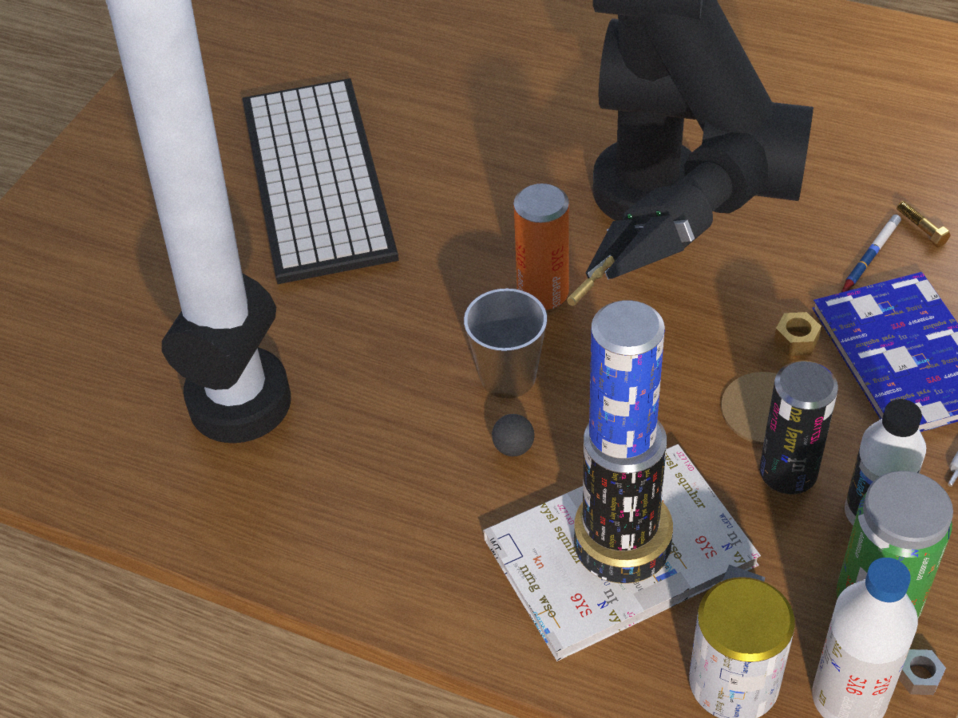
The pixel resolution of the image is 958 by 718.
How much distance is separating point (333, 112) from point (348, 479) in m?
0.51

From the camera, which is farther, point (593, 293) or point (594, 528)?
point (593, 293)

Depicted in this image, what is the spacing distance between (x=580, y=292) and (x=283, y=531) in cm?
35.4

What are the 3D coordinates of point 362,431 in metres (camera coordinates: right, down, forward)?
(-0.111, 0.069, 1.379)

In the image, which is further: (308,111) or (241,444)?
(308,111)

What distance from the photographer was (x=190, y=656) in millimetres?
2083

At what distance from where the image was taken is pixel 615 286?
1485mm

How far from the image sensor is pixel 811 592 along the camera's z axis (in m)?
1.24

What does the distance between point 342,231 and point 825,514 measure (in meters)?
0.58

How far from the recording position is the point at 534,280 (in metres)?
1.43

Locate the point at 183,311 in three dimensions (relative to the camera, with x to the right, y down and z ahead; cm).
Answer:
(-26.4, -4.2, 128.2)

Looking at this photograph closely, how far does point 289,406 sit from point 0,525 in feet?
3.42

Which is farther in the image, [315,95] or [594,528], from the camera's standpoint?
[315,95]

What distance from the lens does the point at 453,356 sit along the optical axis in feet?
4.71

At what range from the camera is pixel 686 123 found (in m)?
1.64

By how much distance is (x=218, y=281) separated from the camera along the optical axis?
48.54 inches

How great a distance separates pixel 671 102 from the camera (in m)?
1.41
